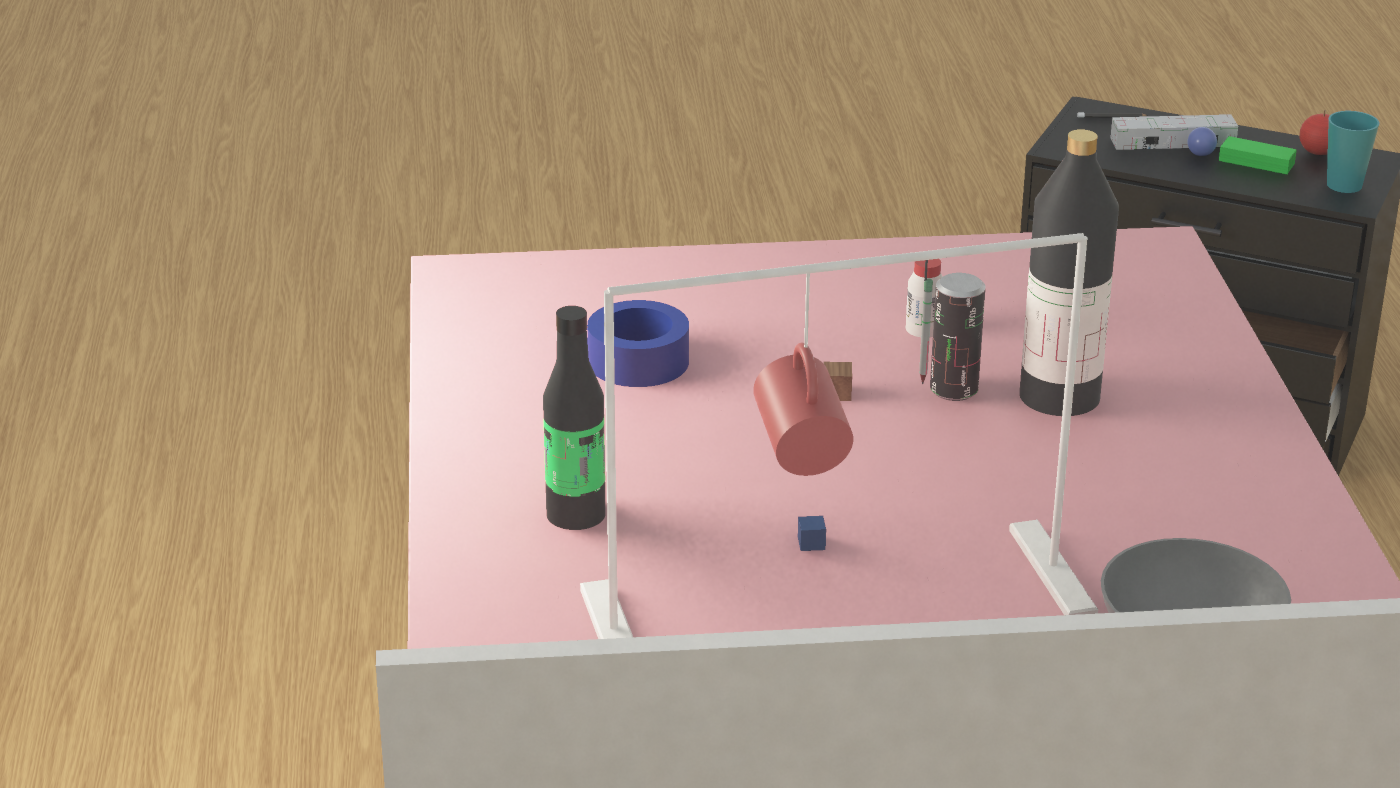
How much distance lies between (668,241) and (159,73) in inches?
54.40

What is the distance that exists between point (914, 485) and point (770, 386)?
0.36 m

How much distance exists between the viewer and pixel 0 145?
5240 mm

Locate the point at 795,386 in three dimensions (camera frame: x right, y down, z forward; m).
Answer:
(0.086, -0.007, 2.290)

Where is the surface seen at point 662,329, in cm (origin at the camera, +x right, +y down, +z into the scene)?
(-4.2, -7.2, 284.4)

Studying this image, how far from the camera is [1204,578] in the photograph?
241.8cm

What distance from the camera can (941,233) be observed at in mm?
4914

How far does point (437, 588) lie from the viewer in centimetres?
244.9

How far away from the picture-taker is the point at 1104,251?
8.681 feet

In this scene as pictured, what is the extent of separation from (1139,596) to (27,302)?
9.217ft

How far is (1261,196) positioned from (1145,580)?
1.67m

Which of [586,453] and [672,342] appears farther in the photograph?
[672,342]

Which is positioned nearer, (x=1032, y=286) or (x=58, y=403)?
(x=1032, y=286)

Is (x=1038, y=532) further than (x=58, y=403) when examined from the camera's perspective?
No

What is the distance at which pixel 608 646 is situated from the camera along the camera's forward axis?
6.457 ft

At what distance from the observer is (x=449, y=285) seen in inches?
117.64

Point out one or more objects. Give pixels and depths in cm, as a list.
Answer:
- bottle (1053, 277): 265.8 cm
- block (841, 378): 274.7 cm

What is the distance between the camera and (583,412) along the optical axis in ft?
8.11
